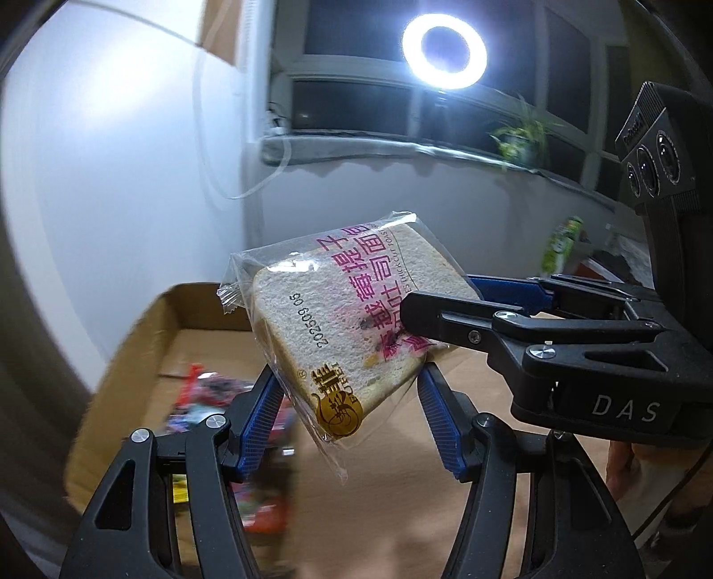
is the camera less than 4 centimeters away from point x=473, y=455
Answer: No.
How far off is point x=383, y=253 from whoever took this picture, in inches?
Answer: 5 inches.
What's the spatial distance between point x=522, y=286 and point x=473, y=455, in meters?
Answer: 0.10 meters.
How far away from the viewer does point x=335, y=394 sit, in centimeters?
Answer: 8 centimeters.
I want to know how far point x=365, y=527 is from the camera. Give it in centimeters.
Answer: 14 centimeters.
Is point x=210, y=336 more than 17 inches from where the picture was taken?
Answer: No.
